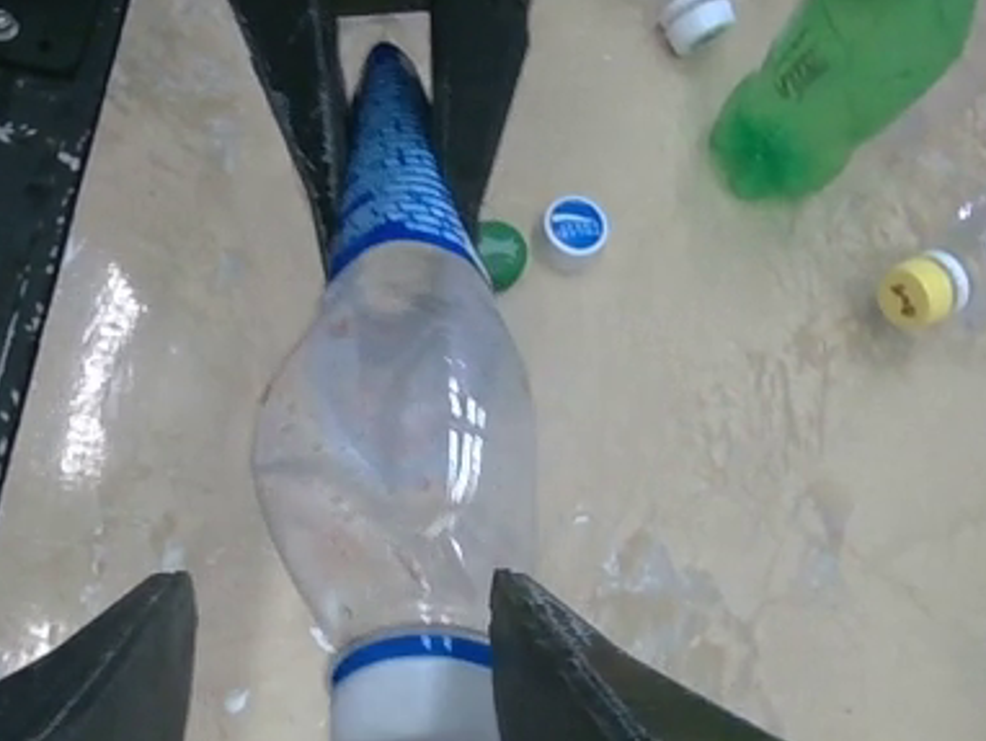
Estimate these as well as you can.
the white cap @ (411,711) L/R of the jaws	right
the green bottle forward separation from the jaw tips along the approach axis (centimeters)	28
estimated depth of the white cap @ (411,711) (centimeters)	14
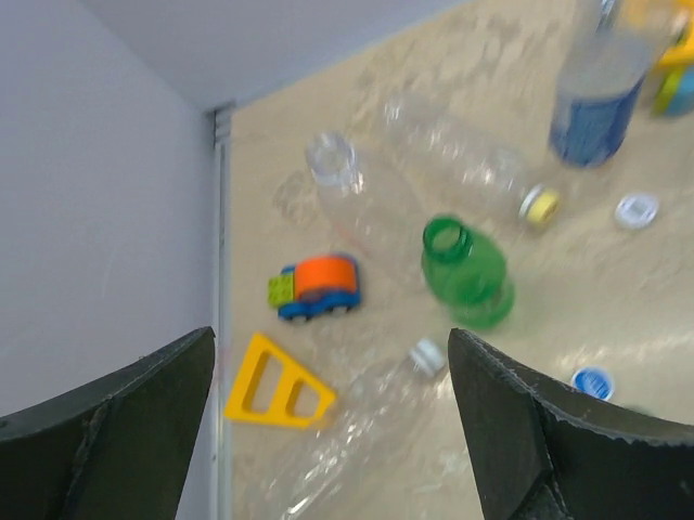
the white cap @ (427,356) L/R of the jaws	right
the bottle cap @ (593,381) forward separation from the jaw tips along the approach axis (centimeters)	6
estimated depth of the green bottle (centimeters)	27
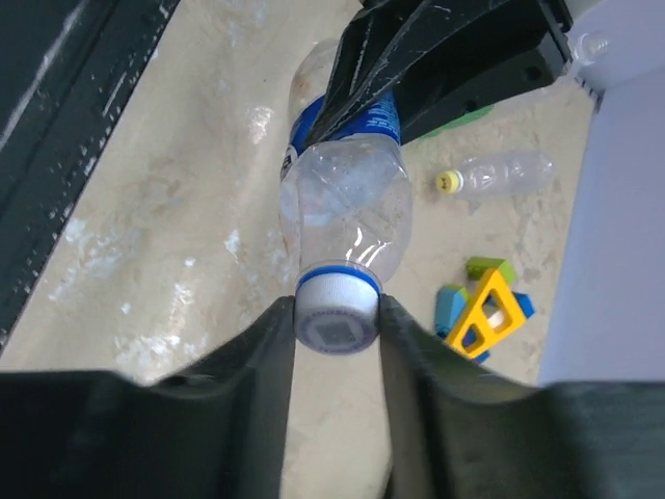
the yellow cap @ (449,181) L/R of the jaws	right
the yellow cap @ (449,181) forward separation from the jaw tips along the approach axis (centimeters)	33
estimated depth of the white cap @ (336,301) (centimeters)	13
